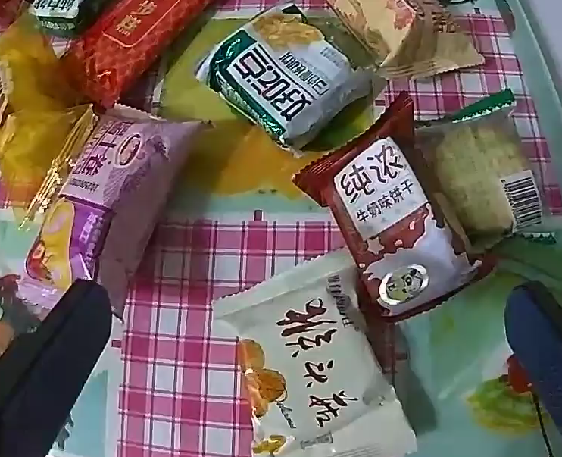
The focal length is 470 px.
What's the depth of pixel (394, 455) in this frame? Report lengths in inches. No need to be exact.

7

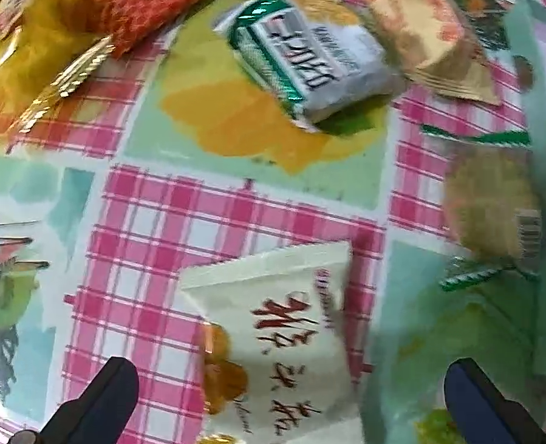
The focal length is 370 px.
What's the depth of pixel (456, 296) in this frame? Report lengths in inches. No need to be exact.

6

